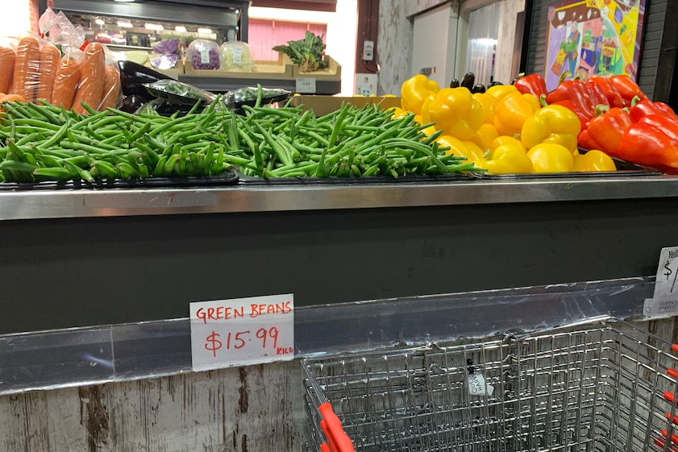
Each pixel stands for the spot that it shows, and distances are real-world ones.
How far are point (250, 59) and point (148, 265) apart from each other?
10.9ft

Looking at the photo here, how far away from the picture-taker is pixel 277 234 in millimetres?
1006

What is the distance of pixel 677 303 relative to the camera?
1.38m

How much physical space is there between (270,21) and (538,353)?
24.3 feet

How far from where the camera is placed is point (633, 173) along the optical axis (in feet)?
4.44

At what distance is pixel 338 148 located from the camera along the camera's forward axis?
115 centimetres

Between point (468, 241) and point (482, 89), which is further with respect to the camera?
point (482, 89)

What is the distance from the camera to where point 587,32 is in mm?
3333

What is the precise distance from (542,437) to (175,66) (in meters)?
3.50

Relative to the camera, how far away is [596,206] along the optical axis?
4.11 ft

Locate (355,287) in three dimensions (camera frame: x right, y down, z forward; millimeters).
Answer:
(36, 130, 1089)

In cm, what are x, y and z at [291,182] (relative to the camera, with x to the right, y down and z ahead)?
(-9, -9, 102)

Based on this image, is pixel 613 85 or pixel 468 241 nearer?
pixel 468 241

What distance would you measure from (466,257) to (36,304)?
858 millimetres

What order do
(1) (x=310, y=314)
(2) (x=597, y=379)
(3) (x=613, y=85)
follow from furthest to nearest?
(3) (x=613, y=85), (2) (x=597, y=379), (1) (x=310, y=314)

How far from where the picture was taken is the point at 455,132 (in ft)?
4.97

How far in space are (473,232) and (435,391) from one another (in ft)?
1.22

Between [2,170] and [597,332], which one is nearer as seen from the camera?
[2,170]

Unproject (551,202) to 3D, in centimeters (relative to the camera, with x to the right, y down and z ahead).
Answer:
(50, -5, 120)

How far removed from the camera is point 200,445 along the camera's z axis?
1.10 metres

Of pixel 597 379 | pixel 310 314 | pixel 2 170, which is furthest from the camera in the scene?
pixel 597 379

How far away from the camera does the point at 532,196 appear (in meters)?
1.15

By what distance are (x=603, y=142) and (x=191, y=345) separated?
1.40m
